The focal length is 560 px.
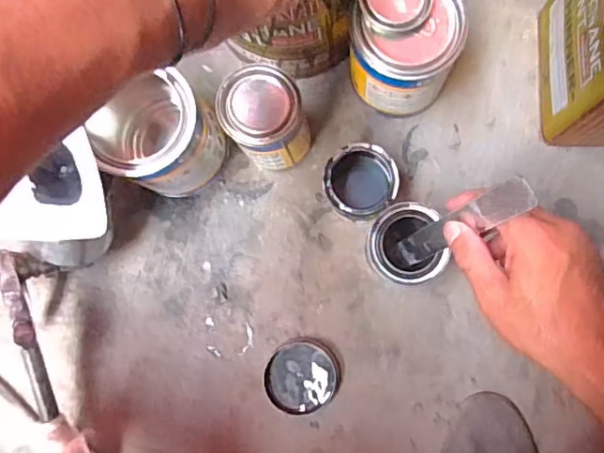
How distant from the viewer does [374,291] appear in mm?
607

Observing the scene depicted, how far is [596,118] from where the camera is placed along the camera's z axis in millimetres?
483

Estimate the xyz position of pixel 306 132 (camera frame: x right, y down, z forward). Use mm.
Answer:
(9, -101, 613)

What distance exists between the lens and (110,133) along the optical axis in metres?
0.627

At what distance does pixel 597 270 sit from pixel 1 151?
34.1 centimetres

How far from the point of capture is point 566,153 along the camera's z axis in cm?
59.8

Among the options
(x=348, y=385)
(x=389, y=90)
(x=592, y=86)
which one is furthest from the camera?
(x=348, y=385)

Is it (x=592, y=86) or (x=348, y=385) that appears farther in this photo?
(x=348, y=385)

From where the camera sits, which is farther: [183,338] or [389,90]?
[183,338]

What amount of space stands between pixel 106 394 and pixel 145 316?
0.089 metres

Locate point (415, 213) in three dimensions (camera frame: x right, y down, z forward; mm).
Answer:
(102, -11, 484)

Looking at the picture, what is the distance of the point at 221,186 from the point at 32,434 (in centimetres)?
32.0

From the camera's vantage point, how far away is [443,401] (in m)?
0.597

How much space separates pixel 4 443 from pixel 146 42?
1.717ft

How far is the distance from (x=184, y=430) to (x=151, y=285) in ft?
0.515

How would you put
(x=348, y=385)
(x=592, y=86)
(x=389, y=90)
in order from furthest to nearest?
(x=348, y=385) > (x=389, y=90) > (x=592, y=86)

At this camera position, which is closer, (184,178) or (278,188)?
(184,178)

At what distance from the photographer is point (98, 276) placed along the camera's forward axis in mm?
636

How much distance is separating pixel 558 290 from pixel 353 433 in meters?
0.340

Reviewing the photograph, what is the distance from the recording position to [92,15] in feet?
0.846

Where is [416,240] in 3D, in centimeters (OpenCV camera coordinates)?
(10.6, 1.3, 49.6)

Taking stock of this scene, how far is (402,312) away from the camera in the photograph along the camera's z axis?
60.5cm

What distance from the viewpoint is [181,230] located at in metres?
0.634
